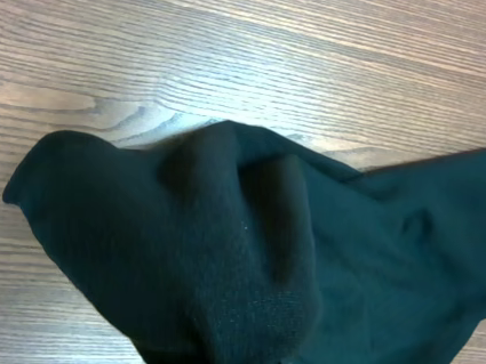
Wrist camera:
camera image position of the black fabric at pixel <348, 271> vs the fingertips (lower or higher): Higher
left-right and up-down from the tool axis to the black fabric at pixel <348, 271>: Right 0.12 m, down 0.15 m
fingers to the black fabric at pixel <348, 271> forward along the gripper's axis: 0.23 m
